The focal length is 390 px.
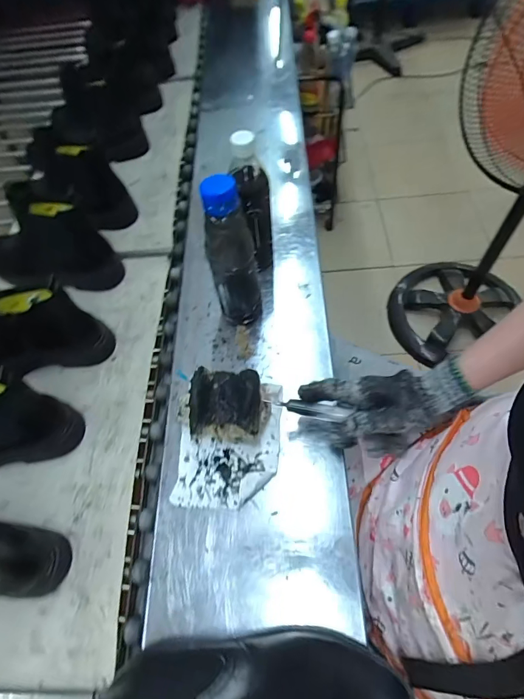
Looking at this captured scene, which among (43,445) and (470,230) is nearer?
(43,445)

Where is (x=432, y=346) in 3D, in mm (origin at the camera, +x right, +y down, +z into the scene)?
(576, -11, 1310)

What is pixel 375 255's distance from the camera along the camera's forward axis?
5.661ft

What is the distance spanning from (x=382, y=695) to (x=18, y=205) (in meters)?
0.744

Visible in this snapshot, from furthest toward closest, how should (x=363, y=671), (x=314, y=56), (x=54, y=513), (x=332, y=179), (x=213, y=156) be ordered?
(x=332, y=179) → (x=314, y=56) → (x=213, y=156) → (x=54, y=513) → (x=363, y=671)

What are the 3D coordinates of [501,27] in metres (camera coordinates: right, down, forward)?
(0.397, -0.536, 0.645)

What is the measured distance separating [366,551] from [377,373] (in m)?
0.231

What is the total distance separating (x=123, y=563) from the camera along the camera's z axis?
467 mm

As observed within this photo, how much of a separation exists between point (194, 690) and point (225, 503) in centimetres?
18.6

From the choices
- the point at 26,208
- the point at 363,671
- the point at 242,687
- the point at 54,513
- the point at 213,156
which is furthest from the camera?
the point at 213,156

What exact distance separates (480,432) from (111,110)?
0.859 metres

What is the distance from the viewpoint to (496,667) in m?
0.267

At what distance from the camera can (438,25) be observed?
207.6cm

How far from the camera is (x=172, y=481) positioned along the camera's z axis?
48.3 cm

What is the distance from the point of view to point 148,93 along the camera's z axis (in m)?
0.930

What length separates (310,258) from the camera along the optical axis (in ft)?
2.127

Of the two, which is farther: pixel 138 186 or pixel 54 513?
pixel 138 186

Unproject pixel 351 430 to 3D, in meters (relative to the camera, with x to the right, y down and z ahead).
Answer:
(0.098, 0.089, 0.424)

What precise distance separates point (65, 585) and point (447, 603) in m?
0.414

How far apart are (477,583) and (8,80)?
165.7cm

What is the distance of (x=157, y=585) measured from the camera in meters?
0.424

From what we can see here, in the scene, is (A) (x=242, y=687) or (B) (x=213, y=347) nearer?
(A) (x=242, y=687)

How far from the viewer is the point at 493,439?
0.337 metres
